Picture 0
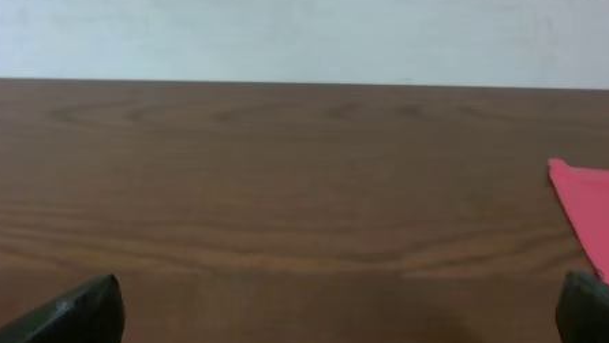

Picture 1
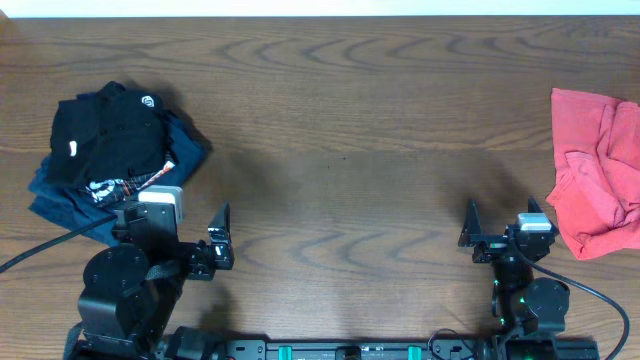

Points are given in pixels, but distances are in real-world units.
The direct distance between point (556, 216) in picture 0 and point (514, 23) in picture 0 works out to 0.280 m.
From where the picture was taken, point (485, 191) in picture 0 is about 0.401 m away.
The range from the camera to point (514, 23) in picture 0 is 0.530 m.
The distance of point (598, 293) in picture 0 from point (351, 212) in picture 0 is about 0.303 m.
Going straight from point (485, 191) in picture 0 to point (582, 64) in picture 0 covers 0.296 m.
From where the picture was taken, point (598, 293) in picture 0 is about 0.080 m away.
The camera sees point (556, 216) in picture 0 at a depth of 0.370 m.
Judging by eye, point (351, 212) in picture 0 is 0.382 m from the camera.
